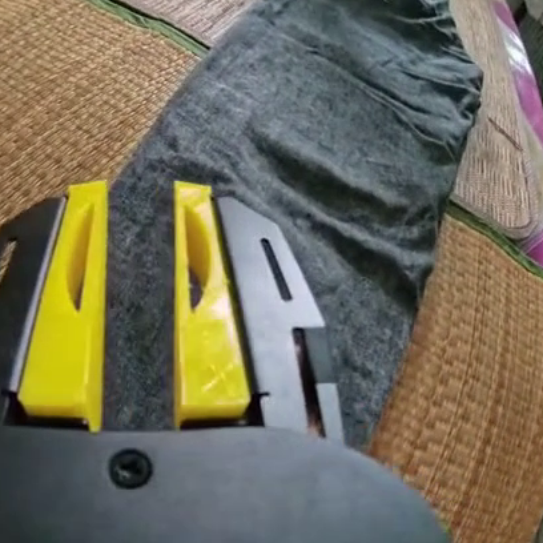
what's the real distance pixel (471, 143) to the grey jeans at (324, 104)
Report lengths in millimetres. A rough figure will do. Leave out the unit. 218
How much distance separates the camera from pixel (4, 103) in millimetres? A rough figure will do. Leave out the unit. 205
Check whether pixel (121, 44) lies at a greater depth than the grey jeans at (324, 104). No
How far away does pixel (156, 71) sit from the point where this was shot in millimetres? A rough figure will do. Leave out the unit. 270
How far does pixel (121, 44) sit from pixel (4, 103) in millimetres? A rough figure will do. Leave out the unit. 122
